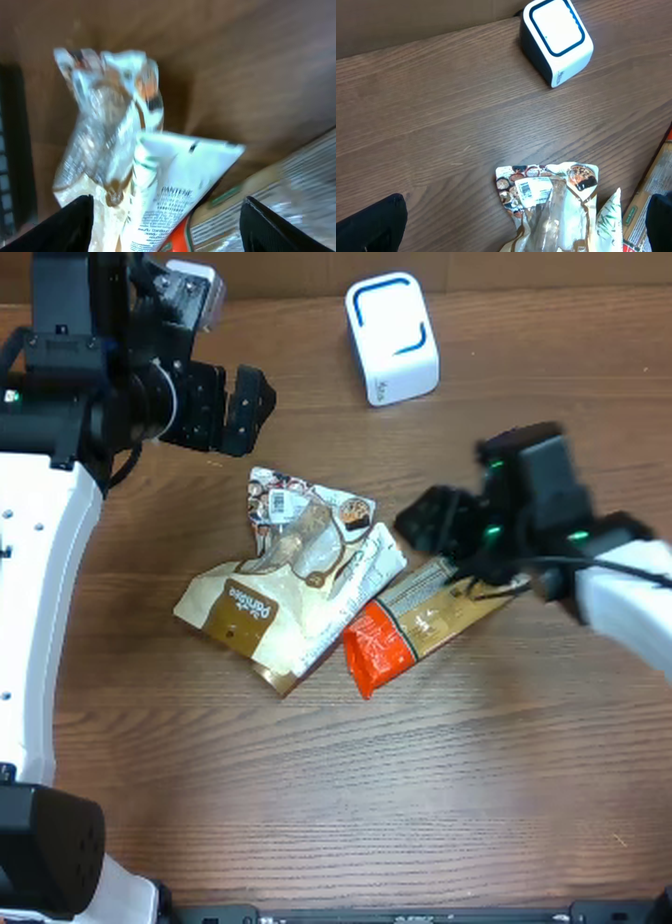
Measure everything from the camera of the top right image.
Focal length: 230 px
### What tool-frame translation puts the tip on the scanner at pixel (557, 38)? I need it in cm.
right 5.2, then up 4.0, then forward 30.4

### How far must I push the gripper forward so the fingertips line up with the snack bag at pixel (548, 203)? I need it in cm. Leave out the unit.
16.2

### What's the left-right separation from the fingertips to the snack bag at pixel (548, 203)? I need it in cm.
right 3.5

